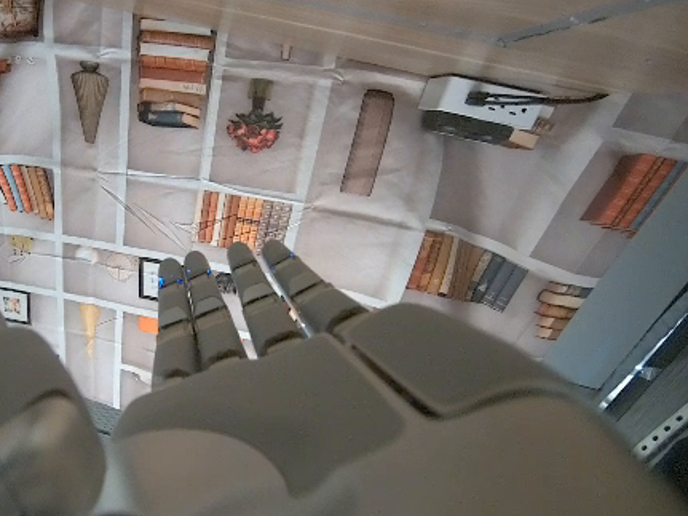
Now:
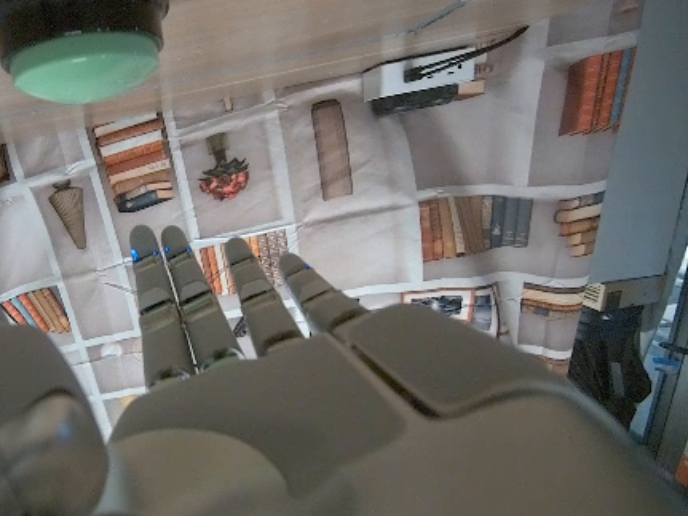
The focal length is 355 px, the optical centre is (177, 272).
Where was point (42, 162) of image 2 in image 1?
[76, 32]
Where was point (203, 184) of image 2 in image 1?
[231, 126]
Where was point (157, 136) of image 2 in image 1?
[203, 56]
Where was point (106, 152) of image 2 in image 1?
[145, 50]
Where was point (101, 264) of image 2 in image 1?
[103, 166]
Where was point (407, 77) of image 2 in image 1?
[470, 99]
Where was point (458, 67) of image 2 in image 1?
[522, 110]
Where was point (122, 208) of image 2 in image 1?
[142, 117]
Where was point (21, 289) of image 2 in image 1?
[16, 159]
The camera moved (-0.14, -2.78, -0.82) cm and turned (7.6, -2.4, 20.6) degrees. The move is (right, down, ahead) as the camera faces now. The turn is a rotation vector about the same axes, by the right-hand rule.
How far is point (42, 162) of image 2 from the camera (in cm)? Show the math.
Same point in image 1: (76, 32)
Lens distortion: small, but non-square pixels can throw off triangulation
Depth by eye ≈ 71.8 cm
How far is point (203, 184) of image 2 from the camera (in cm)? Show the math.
Same point in image 1: (231, 126)
Lens distortion: small, but non-square pixels can throw off triangulation
Depth by eye ≈ 69.6 cm
